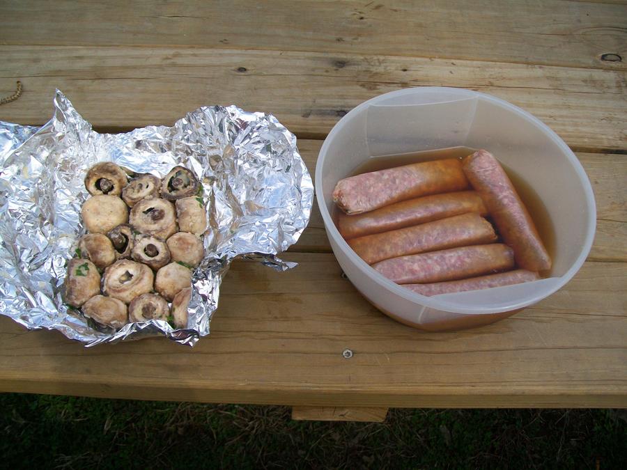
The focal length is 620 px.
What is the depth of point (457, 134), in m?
0.548
